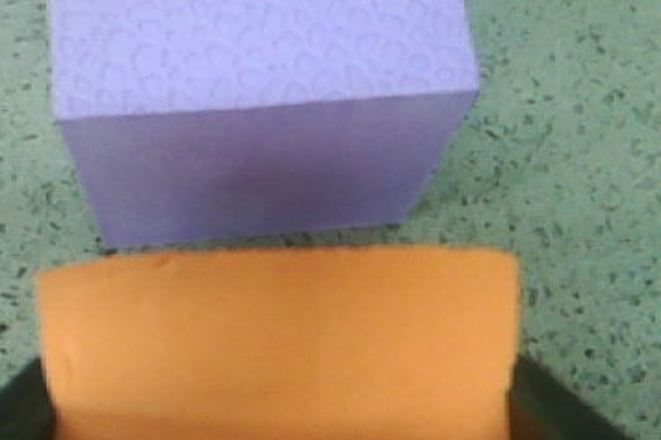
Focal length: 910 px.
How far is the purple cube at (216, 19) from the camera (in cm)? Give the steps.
Real size ≈ 5.9 cm
Edge pixels: (53, 25), (463, 11)
Apparent size = √((463 − 53)² + (25 − 11)²) = 410 px
Depth = focal length × real size / apparent size = 910 × 5.9 / 410 = 13.1 cm
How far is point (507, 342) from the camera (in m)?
0.107
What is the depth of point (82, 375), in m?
0.103
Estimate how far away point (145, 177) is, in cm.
14.7
